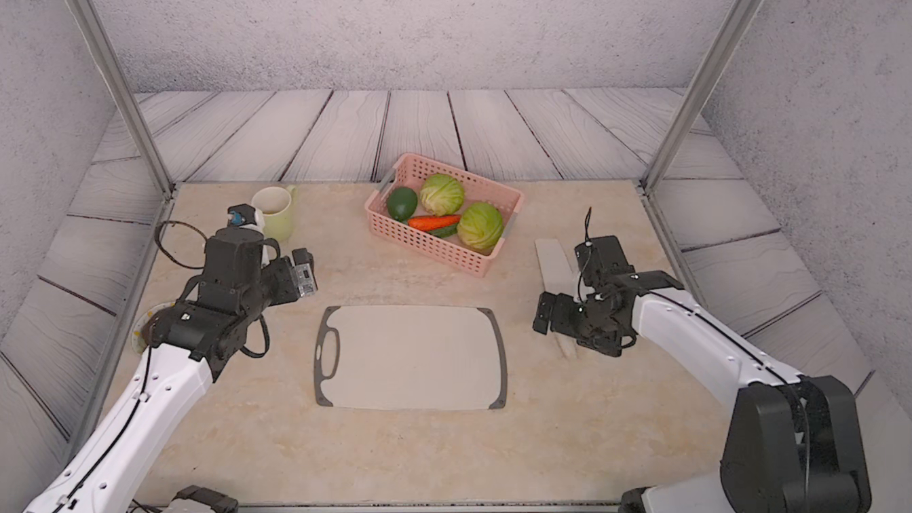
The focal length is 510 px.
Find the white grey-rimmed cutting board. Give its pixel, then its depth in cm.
(448, 357), 94.7 cm
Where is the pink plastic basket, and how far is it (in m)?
(408, 171), 1.216 m
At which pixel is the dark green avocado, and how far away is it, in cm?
(401, 204), 114.9 cm
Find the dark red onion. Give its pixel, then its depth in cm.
(148, 329), 91.9 cm
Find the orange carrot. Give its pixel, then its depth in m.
(422, 224), 1.128 m
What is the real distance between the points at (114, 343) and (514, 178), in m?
0.959
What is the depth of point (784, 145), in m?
0.862
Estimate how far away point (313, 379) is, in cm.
91.8
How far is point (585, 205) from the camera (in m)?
1.213
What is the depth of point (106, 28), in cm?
96.8
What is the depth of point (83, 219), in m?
0.947
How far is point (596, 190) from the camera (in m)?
1.232
